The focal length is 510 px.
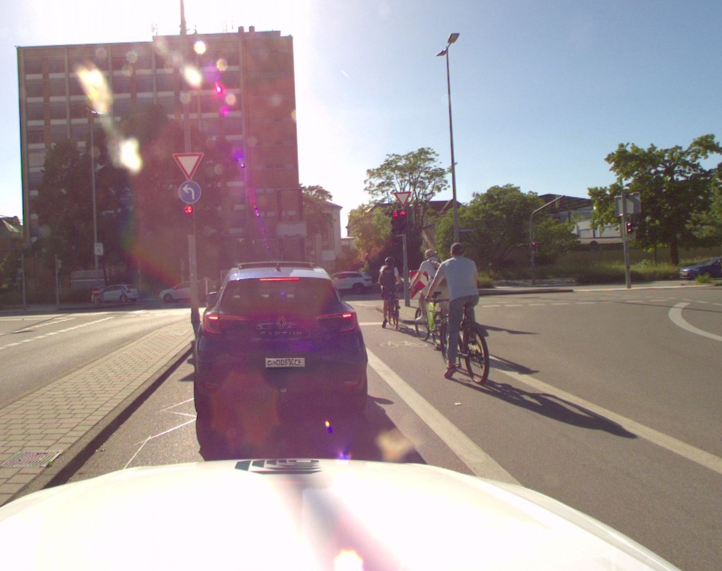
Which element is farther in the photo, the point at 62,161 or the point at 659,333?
the point at 62,161

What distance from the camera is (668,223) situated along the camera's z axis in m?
47.5

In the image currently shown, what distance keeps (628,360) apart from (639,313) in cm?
682

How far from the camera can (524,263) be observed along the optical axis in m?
59.3

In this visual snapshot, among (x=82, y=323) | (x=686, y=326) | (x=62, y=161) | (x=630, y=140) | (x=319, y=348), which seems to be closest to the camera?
(x=319, y=348)

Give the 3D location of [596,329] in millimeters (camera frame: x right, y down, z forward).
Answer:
(4913, 911, 12361)

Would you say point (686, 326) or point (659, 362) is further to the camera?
point (686, 326)

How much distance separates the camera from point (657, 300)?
1759 centimetres

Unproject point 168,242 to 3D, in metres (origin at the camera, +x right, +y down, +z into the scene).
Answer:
(-19.61, -4.27, 49.01)

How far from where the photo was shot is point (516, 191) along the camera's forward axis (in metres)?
48.0

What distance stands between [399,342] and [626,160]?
46263 mm

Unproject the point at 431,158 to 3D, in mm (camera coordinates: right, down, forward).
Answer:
(8224, -15874, 67054)

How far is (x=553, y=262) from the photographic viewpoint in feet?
176

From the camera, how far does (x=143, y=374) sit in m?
6.56

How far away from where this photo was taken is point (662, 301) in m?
17.5

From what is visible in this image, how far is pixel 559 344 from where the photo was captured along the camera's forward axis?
10408 mm

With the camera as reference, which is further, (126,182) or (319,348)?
(126,182)

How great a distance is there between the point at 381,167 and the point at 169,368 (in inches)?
2485

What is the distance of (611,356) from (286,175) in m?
73.3

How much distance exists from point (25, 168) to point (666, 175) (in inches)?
3173

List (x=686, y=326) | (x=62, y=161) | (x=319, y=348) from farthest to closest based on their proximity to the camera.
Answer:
(x=62, y=161), (x=686, y=326), (x=319, y=348)

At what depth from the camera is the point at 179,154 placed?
1317 centimetres

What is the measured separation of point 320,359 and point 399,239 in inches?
1420
